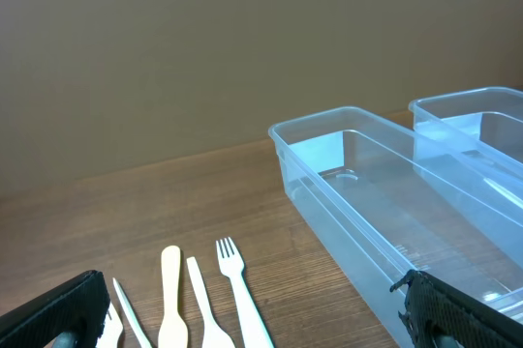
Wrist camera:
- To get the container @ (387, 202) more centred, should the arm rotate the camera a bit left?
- No.
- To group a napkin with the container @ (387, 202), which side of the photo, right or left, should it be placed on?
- Right.
